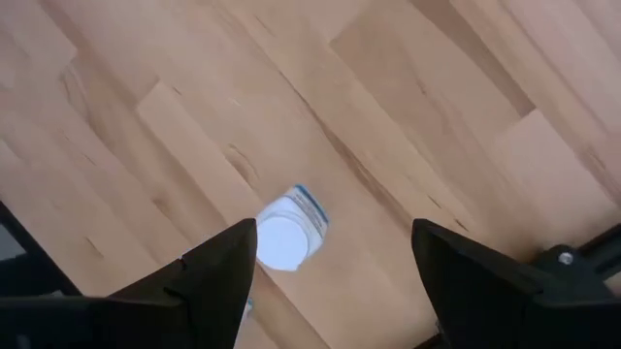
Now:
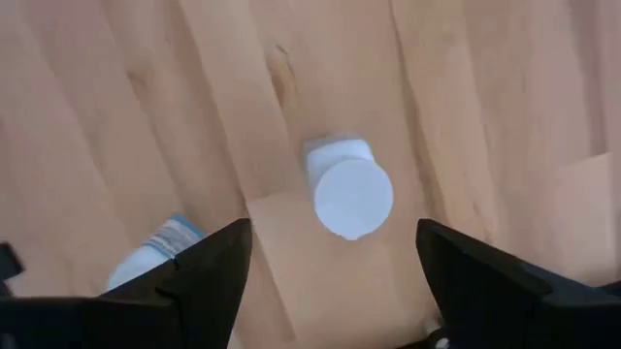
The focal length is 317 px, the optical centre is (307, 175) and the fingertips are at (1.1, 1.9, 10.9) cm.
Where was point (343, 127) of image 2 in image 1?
[294, 180]
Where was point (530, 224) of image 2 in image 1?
[497, 200]
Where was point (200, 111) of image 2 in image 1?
[202, 208]
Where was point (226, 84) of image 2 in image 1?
[210, 184]
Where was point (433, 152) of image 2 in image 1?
[374, 172]
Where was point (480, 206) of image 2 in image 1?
[439, 199]
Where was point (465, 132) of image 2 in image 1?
[392, 146]
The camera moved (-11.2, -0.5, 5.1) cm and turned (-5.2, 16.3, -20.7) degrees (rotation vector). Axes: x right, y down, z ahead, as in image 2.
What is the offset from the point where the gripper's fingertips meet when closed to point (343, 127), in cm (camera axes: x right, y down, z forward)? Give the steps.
Match in image 1: (294, 180)
Lens distortion: small
Corrected for the turn = (294, 180) rotated by (5.2, -16.3, 20.7) degrees = (206, 129)
Shift in x = 206 - 343 = -137 px
Pixels from centre = 206 - 307 = -101 px
Depth = (focal length * move right - pixels from centre * move ahead) / shift = (317 * (-11.2) - (-101) * 5.1) / (-137) = (-3550.4 - (-515.1)) / (-137) = -3035.3 / (-137) = 22.2 cm
Right of the camera = (x - centre x) * depth / focal length = (343 - 307) * 22.2 / 317 = 2.5 cm
Down from the camera = (y - centre y) * depth / focal length = (127 - 175) * 22.2 / 317 = -3.4 cm
Offset = (right, down, depth) - fingertips = (2.5, -3.4, 22.2) - (1.1, 1.9, 10.9) = (1.4, -5.3, 11.3) cm
Would closing now pinch that exact spot? no
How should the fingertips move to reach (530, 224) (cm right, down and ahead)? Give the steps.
Match in image 1: (497, 200)
Lens distortion: small
Corrected for the turn = (497, 200) rotated by (5.2, -16.3, 20.7) degrees = (377, 213)
Shift in x = 377 - 530 = -153 px
Pixels from centre = 377 - 307 = 70 px
Depth = (focal length * move right - pixels from centre * move ahead) / shift = (317 * (-11.2) - 70 * 5.1) / (-153) = (-3550.4 - 357) / (-153) = -3907.4 / (-153) = 25.5 cm
Right of the camera ≈ 18.2 cm
Down from the camera ≈ 4.0 cm
Offset = (right, down, depth) - fingertips = (18.2, 4.0, 25.5) - (1.1, 1.9, 10.9) = (17.1, 2.1, 14.6) cm
Would closing now pinch that exact spot? no
